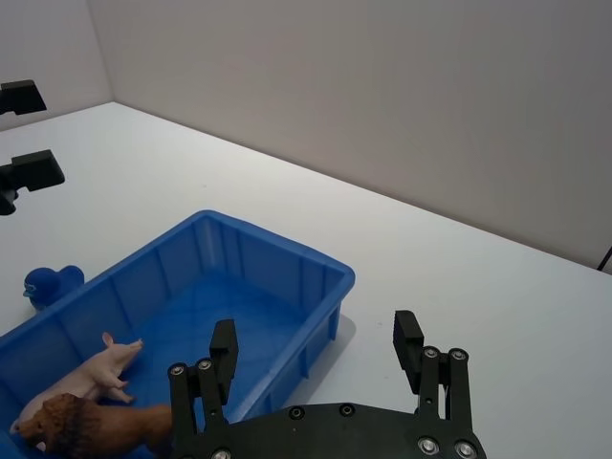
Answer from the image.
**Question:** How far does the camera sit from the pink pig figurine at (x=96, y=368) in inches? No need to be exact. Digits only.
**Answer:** 11

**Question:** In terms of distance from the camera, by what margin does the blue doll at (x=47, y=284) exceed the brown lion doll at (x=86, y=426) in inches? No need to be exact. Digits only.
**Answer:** 5

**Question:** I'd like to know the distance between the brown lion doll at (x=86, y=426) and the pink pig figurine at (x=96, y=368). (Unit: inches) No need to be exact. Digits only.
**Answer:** 3

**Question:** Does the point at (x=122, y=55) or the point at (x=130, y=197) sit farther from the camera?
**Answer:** point at (x=122, y=55)

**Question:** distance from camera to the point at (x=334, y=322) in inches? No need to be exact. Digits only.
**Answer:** 13

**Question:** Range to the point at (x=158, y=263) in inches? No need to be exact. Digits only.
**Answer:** 14

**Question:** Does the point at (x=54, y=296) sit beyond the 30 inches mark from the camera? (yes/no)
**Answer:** No.

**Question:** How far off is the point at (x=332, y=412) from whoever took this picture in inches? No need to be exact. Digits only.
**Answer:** 4

